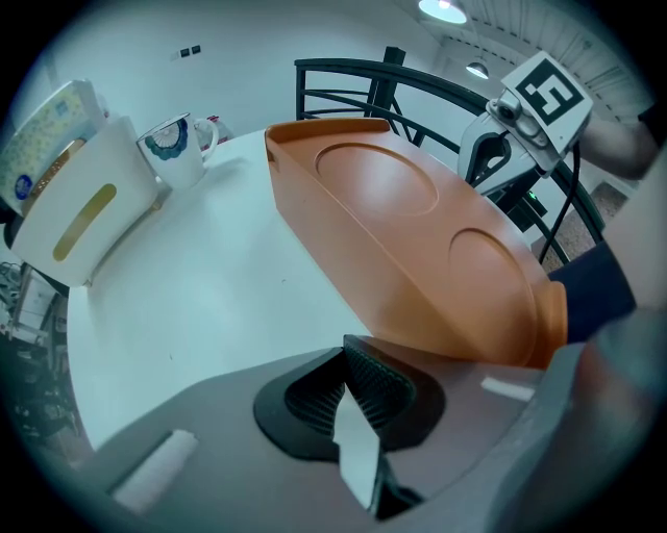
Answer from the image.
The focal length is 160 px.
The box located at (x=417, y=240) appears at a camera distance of 3.3 in.
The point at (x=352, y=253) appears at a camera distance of 3.9 in.
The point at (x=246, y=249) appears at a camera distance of 5.2 in.
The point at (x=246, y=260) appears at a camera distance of 5.0 in.
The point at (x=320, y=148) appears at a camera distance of 4.3 in.
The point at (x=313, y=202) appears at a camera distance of 4.2 in.
